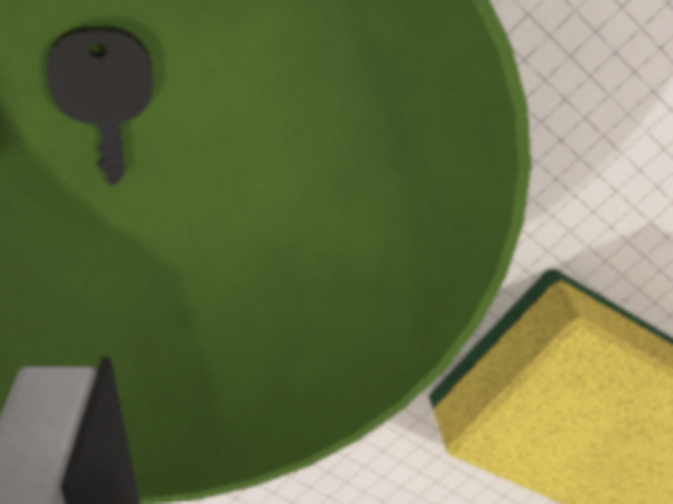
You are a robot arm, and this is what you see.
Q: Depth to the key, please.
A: 25.1 centimetres
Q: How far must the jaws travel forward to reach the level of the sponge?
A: 15.4 centimetres
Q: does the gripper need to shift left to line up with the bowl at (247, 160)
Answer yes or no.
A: yes
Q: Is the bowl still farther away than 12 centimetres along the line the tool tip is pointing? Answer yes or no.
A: yes
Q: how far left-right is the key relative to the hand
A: left: 7.7 centimetres
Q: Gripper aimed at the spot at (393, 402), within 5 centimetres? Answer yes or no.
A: no
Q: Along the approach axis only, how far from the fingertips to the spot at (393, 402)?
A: 11.6 centimetres
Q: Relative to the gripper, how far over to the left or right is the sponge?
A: right: 6.0 centimetres
